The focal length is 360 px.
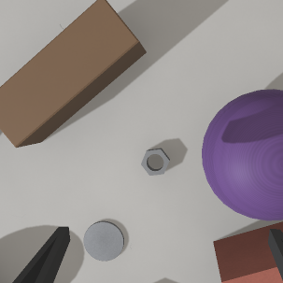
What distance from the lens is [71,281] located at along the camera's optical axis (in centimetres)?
20.0

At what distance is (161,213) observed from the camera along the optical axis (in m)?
0.19

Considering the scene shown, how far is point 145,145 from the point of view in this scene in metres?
0.19

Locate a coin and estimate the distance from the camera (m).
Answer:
(104, 241), 0.193 m

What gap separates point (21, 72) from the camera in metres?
0.16

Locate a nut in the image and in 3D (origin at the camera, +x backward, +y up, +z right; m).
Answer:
(146, 165), at (-0.182, -0.013, 0.003)

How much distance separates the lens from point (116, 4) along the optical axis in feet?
0.61

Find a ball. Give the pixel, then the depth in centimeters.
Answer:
(270, 154), 12.6 centimeters

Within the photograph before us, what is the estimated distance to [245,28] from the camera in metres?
0.18
